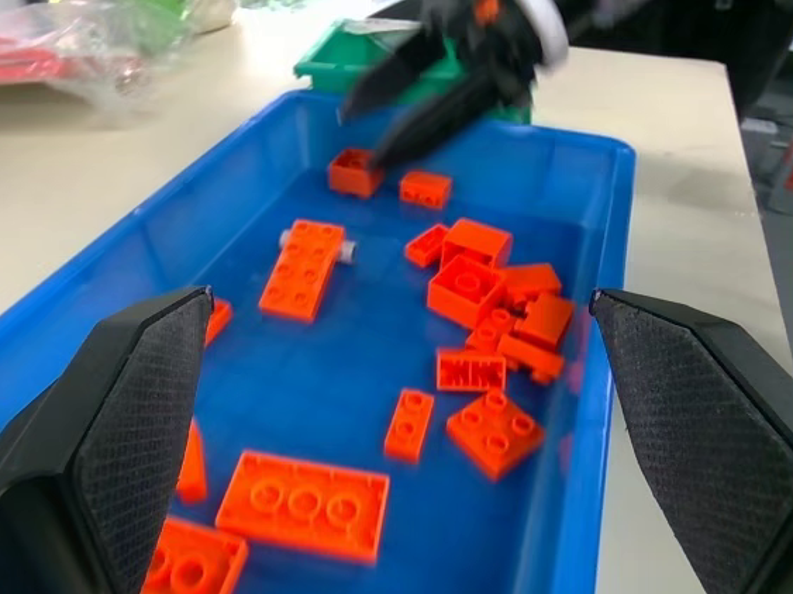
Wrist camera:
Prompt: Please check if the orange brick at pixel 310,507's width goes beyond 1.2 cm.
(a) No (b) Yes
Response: b

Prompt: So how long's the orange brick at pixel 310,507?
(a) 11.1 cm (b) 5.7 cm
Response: b

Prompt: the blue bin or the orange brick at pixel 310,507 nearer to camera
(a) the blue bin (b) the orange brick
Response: b

